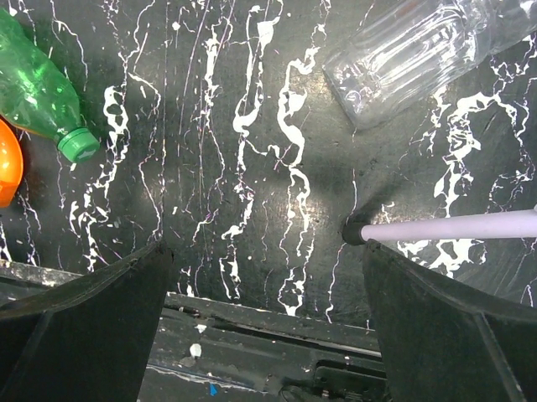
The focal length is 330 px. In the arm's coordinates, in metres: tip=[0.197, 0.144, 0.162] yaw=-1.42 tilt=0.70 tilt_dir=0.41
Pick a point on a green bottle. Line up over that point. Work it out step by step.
Green bottle: pixel (39, 105)
Where the gripper would land: (303, 195)
Error right in the picture ~ -0.216 m
Error up in the picture ~ 0.078 m
Picture right, in the arm's axes = (cos(yaw), sin(yaw)) = (cos(-1.42), sin(-1.42)) = (0.150, -0.989)
Picture up, in the arm's axes = (-sin(yaw), cos(yaw)) = (0.989, 0.150)
Move = error right * picture right + error up * picture up = -0.216 * (0.150, -0.989) + 0.078 * (0.989, 0.150) = (0.045, 0.225) m
Target = tip + move = (0.197, 0.144) + (0.045, 0.225) = (0.242, 0.369) m
Length of the move = sqrt(0.045**2 + 0.225**2) = 0.229 m
Lined up before moving (within 0.02 m)? 0.229 >= 0.02, so no
